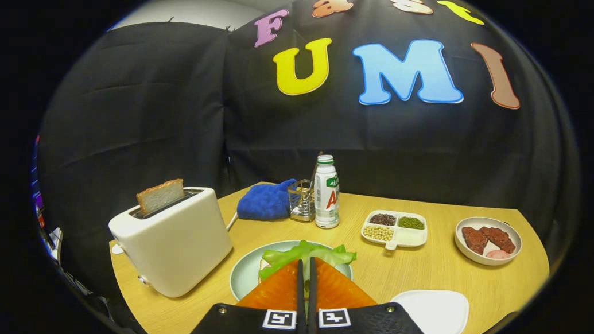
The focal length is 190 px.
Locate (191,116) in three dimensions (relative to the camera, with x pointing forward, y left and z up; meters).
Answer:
(0.931, 0.608, 0.347)

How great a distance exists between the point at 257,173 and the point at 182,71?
85.9 centimetres

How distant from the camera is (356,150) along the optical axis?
649 millimetres

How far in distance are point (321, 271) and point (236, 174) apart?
109.8 centimetres

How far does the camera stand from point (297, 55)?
2.369 ft

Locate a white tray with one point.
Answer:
(435,314)

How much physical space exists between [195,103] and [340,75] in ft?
2.666

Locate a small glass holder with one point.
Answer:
(301,201)

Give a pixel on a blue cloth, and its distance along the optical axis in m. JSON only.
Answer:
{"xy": [265, 201], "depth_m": 0.554}

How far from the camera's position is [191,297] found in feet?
0.692

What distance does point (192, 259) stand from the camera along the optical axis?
0.830ft

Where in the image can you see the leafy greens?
(331,253)

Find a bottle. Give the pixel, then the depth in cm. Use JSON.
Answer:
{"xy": [327, 193], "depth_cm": 44.3}

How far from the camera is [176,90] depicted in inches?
32.05

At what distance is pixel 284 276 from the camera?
10.3cm

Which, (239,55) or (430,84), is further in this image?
(239,55)

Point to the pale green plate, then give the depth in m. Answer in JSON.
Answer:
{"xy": [243, 271], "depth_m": 0.282}

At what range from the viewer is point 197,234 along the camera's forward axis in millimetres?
278

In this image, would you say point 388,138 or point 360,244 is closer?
point 360,244

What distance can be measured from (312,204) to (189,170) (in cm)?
80.2

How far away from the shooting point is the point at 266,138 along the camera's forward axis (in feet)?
3.009

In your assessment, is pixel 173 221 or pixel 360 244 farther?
pixel 360 244

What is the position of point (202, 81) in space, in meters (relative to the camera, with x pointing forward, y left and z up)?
(0.936, 0.582, 0.619)
